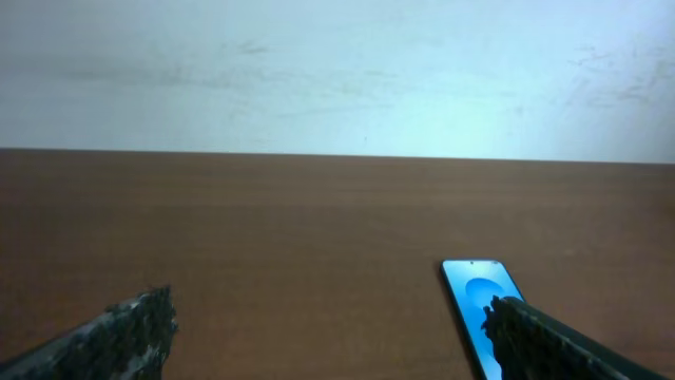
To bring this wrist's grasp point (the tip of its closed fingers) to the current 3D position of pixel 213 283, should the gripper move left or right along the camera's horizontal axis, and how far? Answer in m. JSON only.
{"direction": "left", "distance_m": 0.129}

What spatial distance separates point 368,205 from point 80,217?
37.2cm

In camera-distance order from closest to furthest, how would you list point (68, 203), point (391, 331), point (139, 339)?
point (139, 339)
point (391, 331)
point (68, 203)

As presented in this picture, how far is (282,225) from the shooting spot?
441mm

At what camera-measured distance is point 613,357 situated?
0.207ft

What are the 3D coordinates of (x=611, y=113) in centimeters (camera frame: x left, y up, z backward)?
(-50.1, 14.2, -62.1)

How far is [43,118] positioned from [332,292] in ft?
1.709

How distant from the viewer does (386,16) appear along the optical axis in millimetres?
494

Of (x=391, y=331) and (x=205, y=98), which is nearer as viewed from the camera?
(x=391, y=331)

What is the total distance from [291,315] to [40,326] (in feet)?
0.725

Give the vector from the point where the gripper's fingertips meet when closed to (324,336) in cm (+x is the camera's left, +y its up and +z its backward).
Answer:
(1.2, -10.0, -22.0)

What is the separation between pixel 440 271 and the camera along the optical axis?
0.395 metres

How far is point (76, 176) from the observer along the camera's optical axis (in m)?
0.496

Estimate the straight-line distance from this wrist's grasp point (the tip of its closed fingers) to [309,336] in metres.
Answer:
0.242

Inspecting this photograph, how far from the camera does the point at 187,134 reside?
0.558m

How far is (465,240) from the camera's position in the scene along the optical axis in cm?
44.5

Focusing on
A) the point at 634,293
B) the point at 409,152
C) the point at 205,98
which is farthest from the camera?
the point at 409,152

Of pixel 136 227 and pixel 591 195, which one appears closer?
pixel 136 227

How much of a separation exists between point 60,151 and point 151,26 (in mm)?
265

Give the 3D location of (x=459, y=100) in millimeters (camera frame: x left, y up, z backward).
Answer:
(-205, 152, -577)

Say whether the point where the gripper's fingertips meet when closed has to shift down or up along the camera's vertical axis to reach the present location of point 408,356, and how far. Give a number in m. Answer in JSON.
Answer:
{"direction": "down", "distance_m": 0.115}

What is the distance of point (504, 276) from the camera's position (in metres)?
0.386

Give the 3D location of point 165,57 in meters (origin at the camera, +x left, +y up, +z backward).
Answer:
(0.250, 0.193, -0.492)

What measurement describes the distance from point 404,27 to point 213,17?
0.273 metres

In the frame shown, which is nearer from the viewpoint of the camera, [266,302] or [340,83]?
[266,302]

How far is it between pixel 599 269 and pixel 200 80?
599 millimetres

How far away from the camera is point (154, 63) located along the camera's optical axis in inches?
19.49
